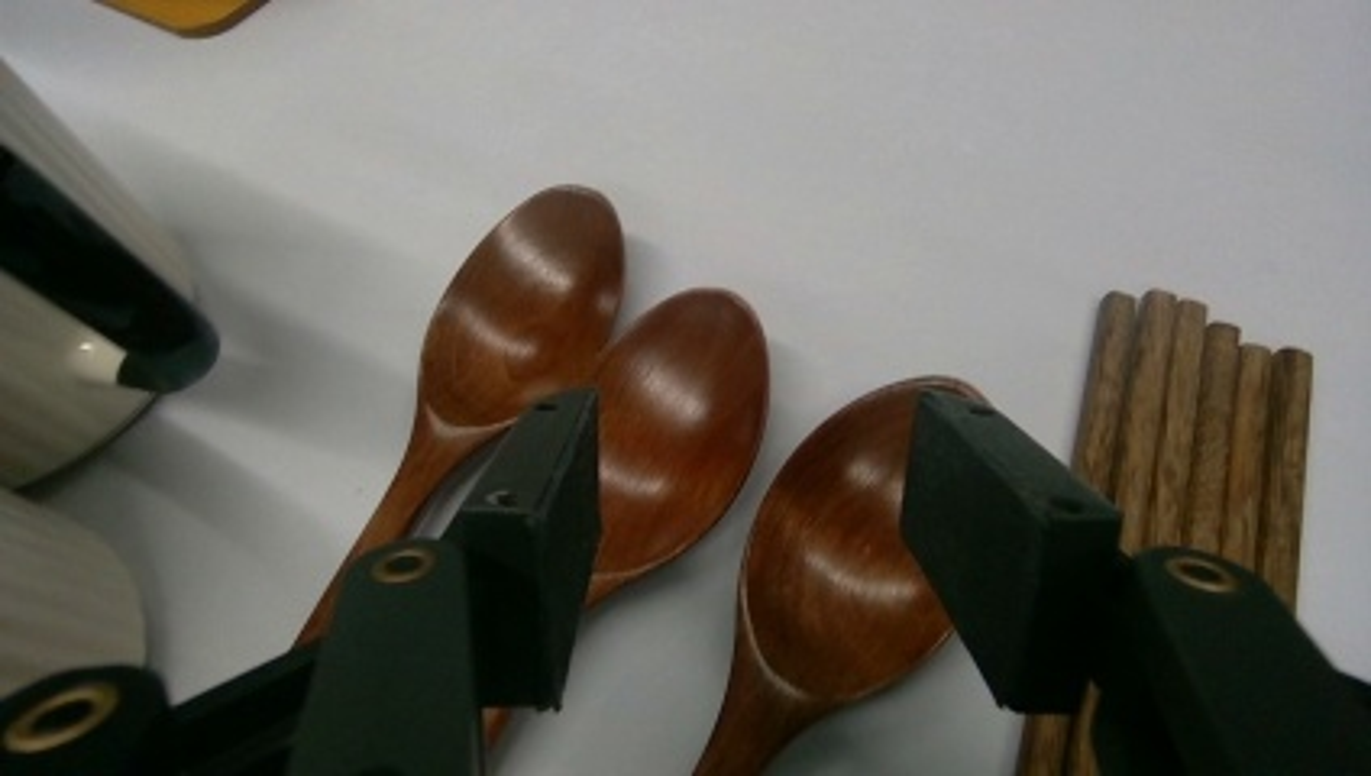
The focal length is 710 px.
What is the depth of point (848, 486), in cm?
13.5
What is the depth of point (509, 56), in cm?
23.1
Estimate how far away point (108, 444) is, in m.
0.163
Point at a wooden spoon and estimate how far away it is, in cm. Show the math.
Position in the image: (683, 379)
Endpoints: (675, 558), (686, 293)
Size in the image = √((686 − 675)² + (558 − 293)²) = 265 px
Real size ≈ 5.7 cm
Depth = focal length × real size / size in the image = 710 × 5.7 / 265 = 15.3 cm
